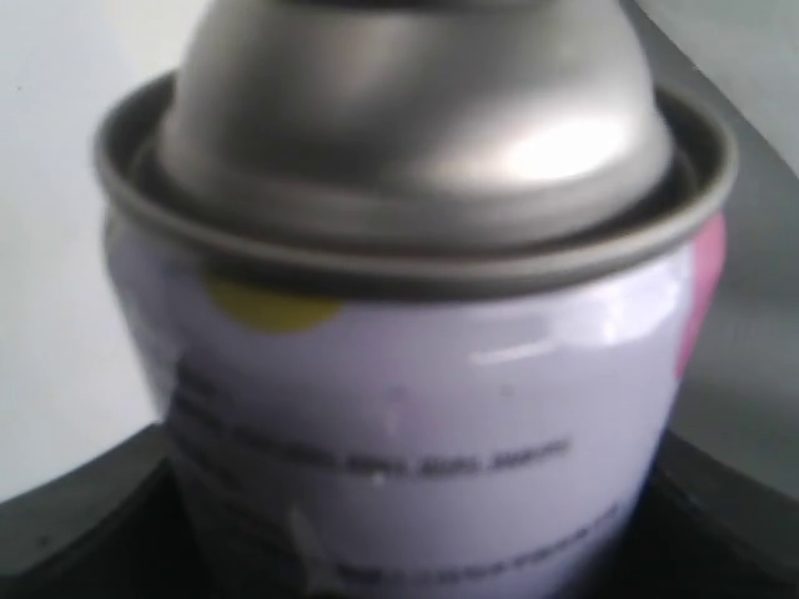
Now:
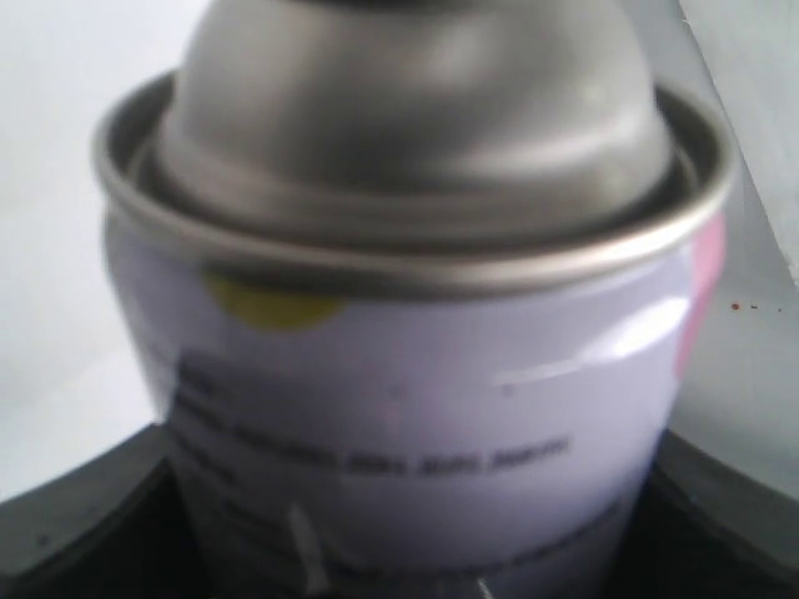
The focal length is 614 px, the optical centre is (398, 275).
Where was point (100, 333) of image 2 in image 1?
[99, 369]
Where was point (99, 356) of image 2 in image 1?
[99, 385]
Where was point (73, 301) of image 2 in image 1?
[77, 347]
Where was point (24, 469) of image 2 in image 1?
[46, 461]
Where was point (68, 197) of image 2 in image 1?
[69, 279]
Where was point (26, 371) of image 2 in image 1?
[45, 393]
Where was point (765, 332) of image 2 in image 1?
out of view
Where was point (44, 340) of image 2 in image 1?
[57, 372]
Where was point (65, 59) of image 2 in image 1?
[63, 196]
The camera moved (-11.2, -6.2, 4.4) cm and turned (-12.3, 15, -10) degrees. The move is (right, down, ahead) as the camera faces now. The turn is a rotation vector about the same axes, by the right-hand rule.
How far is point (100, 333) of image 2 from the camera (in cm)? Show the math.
In image 1: (99, 369)
Lens distortion: small
Without the rotation = (99, 369) rotated by (12.3, -15, 10) degrees = (-137, 162)
Shift in x = -137 - 100 = -237 px
Pixels from centre = -137 - 398 = -535 px
Depth = (focal length * move right - pixels from centre * move ahead) / shift = (614 * (-11.2) - (-535) * 4.4) / (-237) = (-6876.8 - (-2354)) / (-237) = -4522.8 / (-237) = 19.1 cm
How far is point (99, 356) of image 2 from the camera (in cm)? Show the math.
In image 1: (99, 385)
Lens distortion: small
Without the rotation = (99, 385) rotated by (12.3, -15, 10) degrees = (-138, 181)
Shift in x = -138 - 99 = -237 px
Pixels from centre = -138 - 398 = -536 px
Depth = (focal length * move right - pixels from centre * move ahead) / shift = (614 * (-11.2) - (-536) * 4.4) / (-237) = (-6876.8 - (-2358.4)) / (-237) = -4518.4 / (-237) = 19.1 cm
